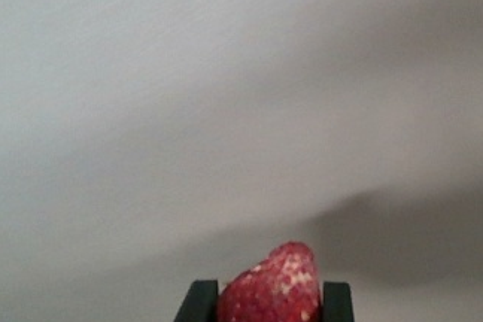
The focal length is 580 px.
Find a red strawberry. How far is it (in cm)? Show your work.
Location: (269, 309)
Edge pixels: (218, 319), (319, 319)
Apparent span = 319 - 218 = 101 px
Actual span ≈ 2.5 cm
Distance = focal length · actual span / apparent span = 580 · 2.5 / 101 = 14.4 cm
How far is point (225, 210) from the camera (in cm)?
20.0
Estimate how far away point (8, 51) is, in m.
0.20
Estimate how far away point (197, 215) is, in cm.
20.1
